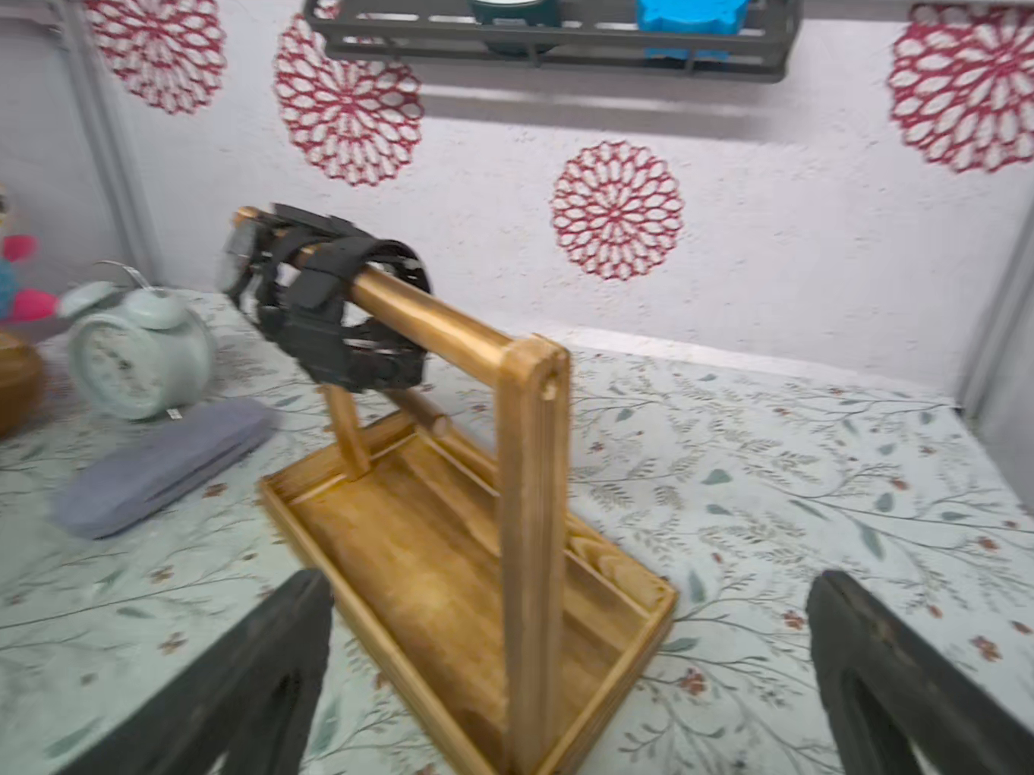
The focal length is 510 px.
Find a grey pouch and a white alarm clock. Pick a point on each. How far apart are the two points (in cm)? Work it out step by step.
Grey pouch: pixel (145, 474), depth ≈ 40.5 cm
White alarm clock: pixel (140, 341), depth ≈ 47.5 cm
Offset across the image ≈ 11.4 cm
Depth offset = 47.5 − 40.5 = 7.0 cm
Distance = √(offset across the image² + depth offset²) = √(11.4² + 7.0²) = 13.4 cm
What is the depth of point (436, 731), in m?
0.28
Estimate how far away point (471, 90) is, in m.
0.63
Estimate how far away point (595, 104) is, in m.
0.61
